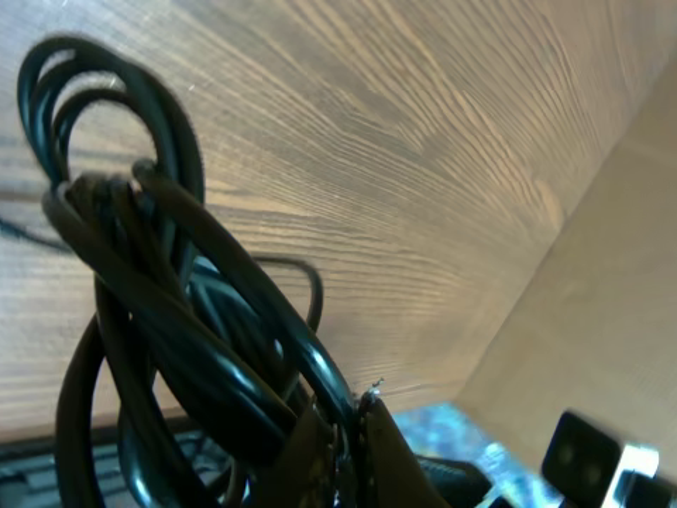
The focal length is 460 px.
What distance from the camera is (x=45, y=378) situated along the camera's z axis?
0.971ft

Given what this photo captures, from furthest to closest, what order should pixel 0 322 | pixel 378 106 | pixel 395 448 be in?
pixel 378 106 > pixel 0 322 > pixel 395 448

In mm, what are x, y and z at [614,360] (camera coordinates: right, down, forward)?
(484, 187, 781)

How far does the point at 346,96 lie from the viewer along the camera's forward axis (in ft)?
1.13

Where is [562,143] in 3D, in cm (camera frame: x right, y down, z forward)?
(32.4, -16.0, 65.0)

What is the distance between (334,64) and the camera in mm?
322

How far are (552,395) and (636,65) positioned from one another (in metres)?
0.58

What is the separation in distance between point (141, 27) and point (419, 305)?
0.46 m

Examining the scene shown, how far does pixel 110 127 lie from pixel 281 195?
0.430ft

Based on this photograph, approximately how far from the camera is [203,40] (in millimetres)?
255

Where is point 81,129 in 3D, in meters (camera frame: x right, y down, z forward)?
(-0.131, -0.064, 0.238)

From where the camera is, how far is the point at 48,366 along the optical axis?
0.29 metres

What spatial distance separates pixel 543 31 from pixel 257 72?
35.0cm

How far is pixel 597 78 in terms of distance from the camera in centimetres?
62.2

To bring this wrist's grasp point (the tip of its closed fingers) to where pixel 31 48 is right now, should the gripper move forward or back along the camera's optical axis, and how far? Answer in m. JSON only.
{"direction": "forward", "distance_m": 0.111}

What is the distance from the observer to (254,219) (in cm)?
34.5

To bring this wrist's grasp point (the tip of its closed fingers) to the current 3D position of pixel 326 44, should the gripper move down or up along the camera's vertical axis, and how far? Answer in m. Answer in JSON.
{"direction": "up", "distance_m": 0.175}

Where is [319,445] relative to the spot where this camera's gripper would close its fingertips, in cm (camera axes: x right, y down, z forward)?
(-0.5, -0.5, -2.6)

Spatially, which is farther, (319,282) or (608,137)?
(608,137)

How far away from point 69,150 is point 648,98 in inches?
36.27

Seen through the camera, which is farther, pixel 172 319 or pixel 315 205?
pixel 315 205

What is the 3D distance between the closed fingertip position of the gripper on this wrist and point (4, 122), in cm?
22.0

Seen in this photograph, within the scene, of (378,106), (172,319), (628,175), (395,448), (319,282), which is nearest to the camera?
(395,448)

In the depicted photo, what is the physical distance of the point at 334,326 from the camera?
0.49 meters

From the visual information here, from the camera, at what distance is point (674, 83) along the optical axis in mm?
776

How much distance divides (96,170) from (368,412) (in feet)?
0.76
